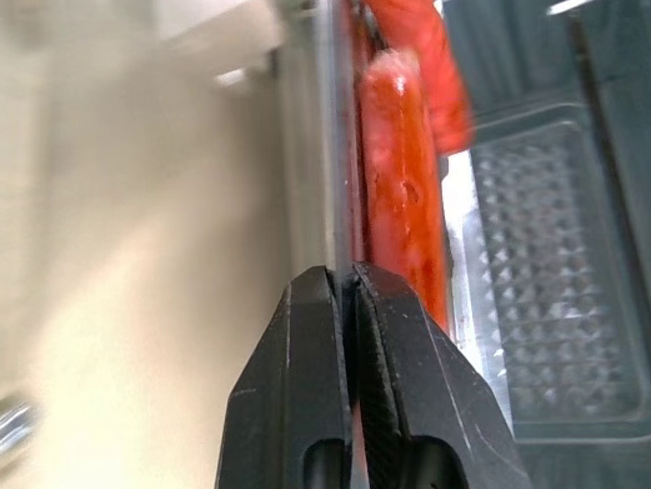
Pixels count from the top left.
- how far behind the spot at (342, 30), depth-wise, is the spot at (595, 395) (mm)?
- About 208 millimeters.
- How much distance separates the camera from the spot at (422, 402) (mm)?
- About 61 millimeters.
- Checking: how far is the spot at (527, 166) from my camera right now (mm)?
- About 372 millimeters.
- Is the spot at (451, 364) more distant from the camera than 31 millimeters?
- Yes.
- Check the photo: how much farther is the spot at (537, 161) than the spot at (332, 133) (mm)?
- About 264 millimeters.
